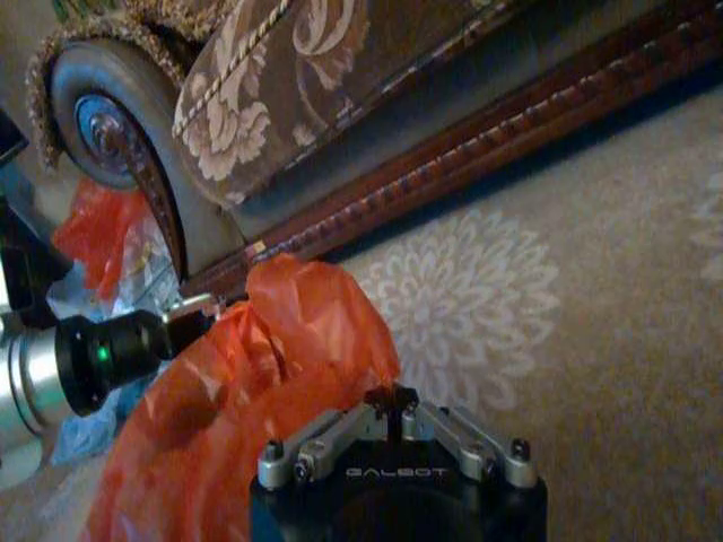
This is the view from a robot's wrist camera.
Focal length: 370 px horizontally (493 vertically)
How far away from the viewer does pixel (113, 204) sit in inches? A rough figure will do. 41
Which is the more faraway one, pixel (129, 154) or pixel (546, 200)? pixel (129, 154)
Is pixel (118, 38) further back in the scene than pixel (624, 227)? yes
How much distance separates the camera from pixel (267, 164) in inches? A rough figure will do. 26
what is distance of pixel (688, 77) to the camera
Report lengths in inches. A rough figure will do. 26
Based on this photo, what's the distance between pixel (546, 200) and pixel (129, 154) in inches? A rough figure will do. 34
